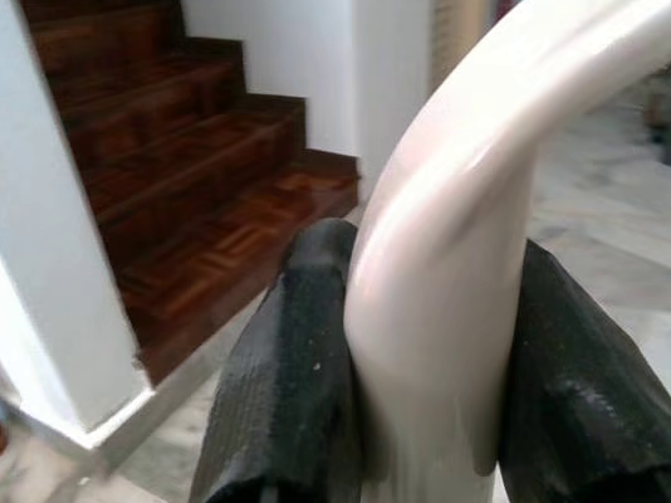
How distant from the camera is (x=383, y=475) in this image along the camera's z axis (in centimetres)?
6.9

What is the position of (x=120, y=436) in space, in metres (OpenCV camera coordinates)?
(-0.379, 0.326, 0.909)

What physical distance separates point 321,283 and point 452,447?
0.027 metres

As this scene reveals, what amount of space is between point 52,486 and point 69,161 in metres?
0.571

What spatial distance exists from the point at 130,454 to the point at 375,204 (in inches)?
40.40

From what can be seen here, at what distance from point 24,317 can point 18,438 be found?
38.8 centimetres

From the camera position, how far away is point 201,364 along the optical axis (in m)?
1.054

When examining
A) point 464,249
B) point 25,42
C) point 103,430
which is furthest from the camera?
point 103,430

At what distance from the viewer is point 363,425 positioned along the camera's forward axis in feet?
0.216

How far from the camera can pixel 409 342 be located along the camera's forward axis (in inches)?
2.26

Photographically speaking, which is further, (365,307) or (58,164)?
(58,164)

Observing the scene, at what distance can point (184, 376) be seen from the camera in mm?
1016

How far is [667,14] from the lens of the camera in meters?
0.059

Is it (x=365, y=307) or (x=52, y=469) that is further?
(x=52, y=469)

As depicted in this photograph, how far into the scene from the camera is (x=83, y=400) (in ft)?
2.791

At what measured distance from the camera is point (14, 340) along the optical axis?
0.815 metres

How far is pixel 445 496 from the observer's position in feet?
0.234

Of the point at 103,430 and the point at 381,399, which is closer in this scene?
the point at 381,399

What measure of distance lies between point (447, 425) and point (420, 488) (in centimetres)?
1.3

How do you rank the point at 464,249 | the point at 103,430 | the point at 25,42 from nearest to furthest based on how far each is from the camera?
1. the point at 464,249
2. the point at 25,42
3. the point at 103,430

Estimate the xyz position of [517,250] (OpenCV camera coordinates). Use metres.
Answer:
(0.021, 0.000, 0.057)

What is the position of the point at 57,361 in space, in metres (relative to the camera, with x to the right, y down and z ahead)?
(-0.429, 0.169, 0.799)
